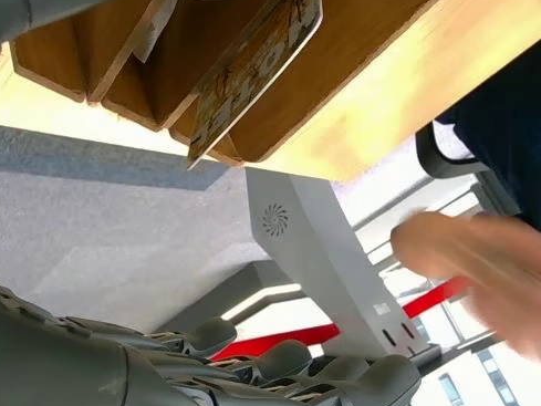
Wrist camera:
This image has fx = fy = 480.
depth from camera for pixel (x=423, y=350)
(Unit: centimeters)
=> 118.1 cm.
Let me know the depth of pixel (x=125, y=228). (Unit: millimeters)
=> 2056 mm.
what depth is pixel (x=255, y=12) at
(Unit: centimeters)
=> 13.5 cm.
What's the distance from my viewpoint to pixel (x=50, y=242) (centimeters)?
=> 189.8 cm.
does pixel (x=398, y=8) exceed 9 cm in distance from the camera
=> Yes.
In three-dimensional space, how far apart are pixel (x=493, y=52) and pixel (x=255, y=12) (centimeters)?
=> 41.8 cm.
